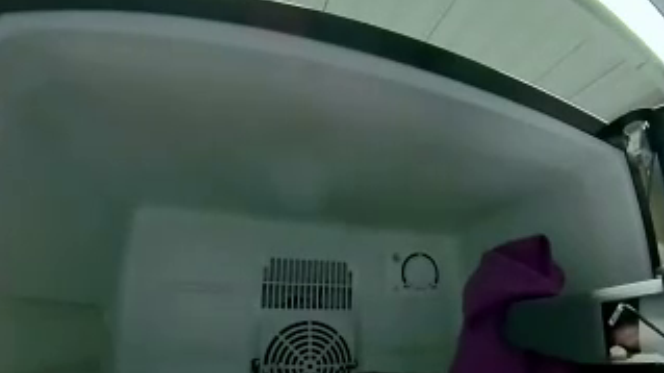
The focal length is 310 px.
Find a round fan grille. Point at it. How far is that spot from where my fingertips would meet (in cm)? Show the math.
Where the fingertips would meet: at (399, 368), depth ≈ 11.0 cm
Round fan grille: at (307, 353), depth ≈ 26.7 cm
Ahead = object depth - fingertip depth = 26.7 - 11.0 = 15.7 cm
Right of the fingertips ≈ -7.2 cm
Down from the fingertips ≈ 6.4 cm
Straight-line distance = √(ahead² + right² + down²) = √(15.7² + (-7.2)² + 6.4²) = 18.4 cm
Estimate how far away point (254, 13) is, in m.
0.11
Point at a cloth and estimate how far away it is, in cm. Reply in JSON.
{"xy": [515, 271], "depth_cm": 18.1}
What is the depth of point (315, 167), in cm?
20.0
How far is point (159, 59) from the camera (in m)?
0.10
